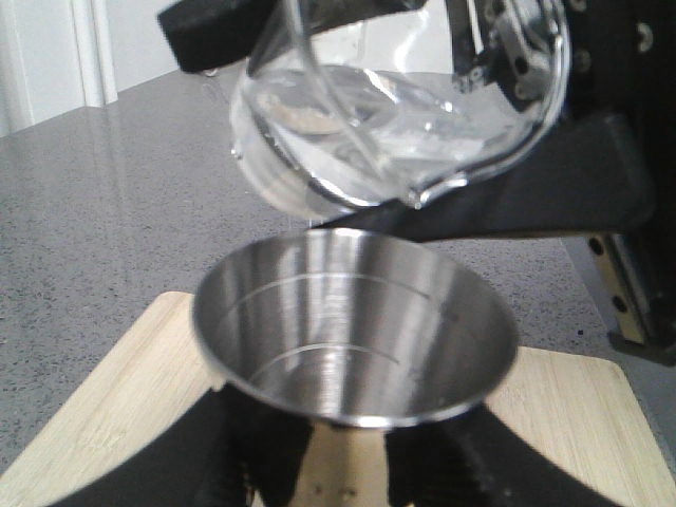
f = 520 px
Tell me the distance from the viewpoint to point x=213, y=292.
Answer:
10.1 cm
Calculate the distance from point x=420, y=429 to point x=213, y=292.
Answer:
4.8 cm
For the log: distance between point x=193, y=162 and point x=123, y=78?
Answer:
37.9 cm
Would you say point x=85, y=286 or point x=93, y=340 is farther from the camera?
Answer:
point x=85, y=286
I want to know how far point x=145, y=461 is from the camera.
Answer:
7.0 cm
